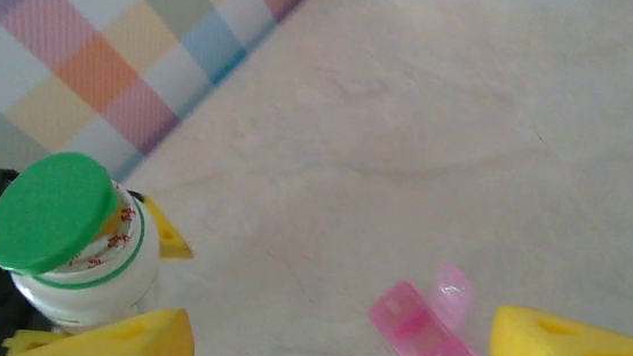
Please state where the bottle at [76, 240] is relative to the camera as three numbers (x, y, z) in cm, using axes x right, y down, z forward.
Answer:
(-7.4, 2.3, 12.9)
